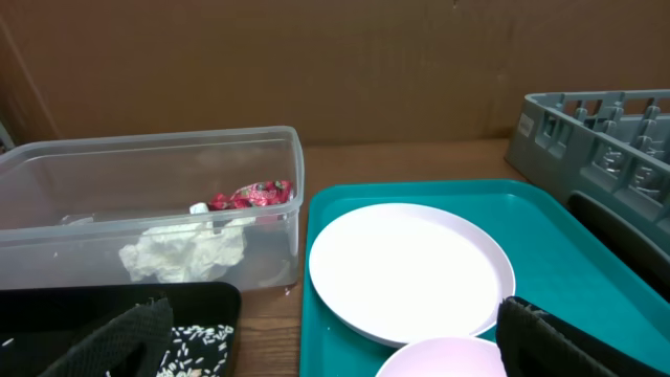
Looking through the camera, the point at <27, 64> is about 54.4 cm away.
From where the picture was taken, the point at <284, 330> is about 28.7 cm away.
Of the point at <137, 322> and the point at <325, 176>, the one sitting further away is the point at <325, 176>.
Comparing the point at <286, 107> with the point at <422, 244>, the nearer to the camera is the point at <422, 244>.
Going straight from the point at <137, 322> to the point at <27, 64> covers 68.9 cm.
